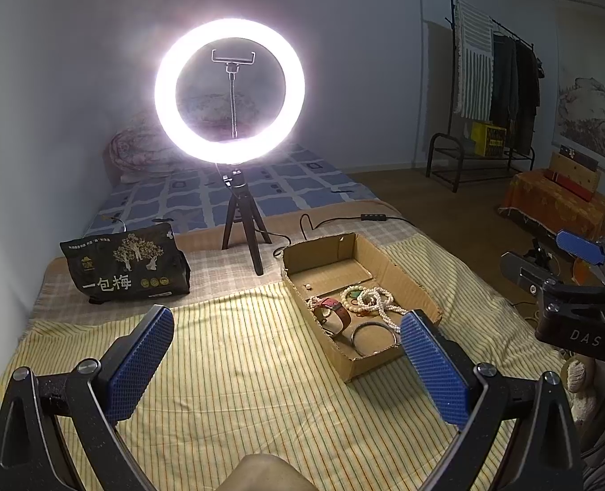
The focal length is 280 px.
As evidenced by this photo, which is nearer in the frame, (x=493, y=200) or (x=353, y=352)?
(x=353, y=352)

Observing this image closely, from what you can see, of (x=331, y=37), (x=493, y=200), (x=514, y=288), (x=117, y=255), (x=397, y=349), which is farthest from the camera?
(x=493, y=200)

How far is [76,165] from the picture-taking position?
2.278 ft

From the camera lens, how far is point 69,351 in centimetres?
32.5

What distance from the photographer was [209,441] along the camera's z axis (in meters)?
0.26

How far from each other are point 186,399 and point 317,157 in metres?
1.22

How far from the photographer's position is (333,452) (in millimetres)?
259

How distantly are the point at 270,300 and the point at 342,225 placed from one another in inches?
12.27

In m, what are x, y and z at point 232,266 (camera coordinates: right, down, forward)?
(-0.147, 0.045, 0.563)

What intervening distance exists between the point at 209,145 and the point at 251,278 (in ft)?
0.87

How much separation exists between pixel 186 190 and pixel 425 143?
2091 mm

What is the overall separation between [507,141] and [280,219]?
2.51 meters

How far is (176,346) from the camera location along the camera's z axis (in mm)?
380

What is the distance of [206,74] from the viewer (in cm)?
126.6

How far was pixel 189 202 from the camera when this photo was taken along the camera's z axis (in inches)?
33.88

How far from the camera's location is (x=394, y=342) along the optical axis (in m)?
0.39

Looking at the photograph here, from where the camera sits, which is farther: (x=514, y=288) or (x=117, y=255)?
(x=514, y=288)

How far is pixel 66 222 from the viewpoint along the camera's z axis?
0.61 m

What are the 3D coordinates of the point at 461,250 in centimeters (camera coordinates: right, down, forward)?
(79.5, 3.2, 121.5)

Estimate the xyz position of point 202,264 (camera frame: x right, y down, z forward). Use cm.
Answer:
(-21.4, 4.3, 56.4)

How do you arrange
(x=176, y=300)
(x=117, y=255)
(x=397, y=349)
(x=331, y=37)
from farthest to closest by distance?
(x=331, y=37)
(x=176, y=300)
(x=117, y=255)
(x=397, y=349)

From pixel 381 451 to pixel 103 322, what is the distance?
49.6 cm

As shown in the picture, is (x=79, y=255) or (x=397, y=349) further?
(x=79, y=255)
